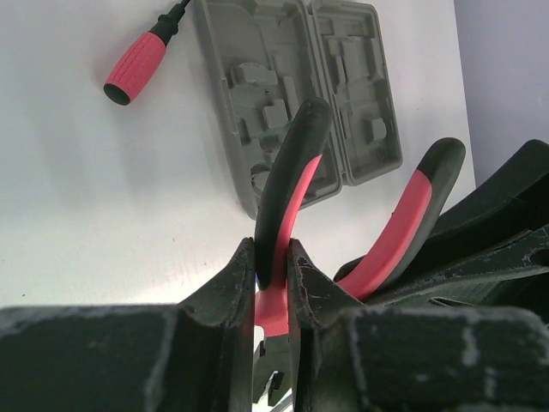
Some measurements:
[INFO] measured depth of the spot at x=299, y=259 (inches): 4.6
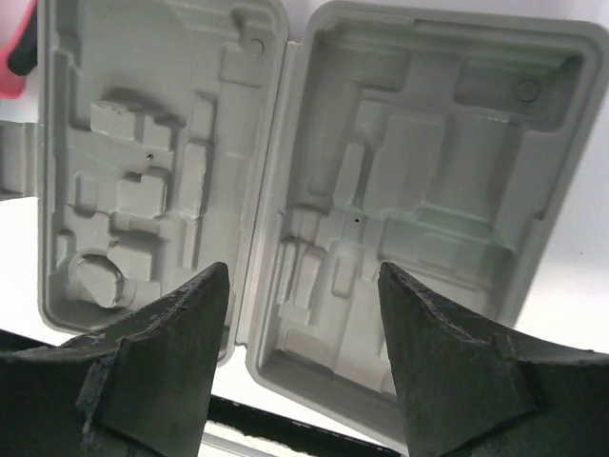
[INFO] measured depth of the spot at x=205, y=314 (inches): 4.5
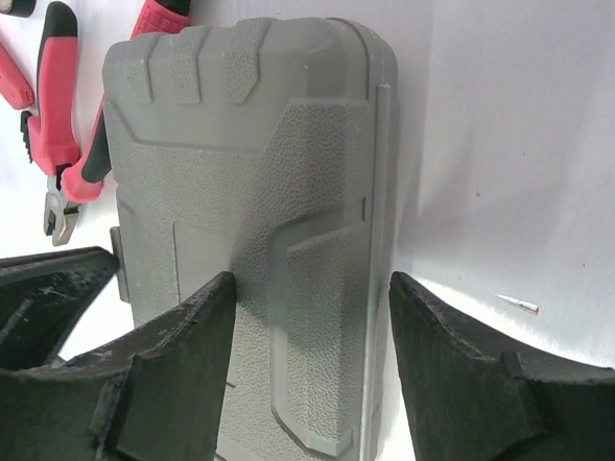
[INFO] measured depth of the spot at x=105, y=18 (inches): 8.7
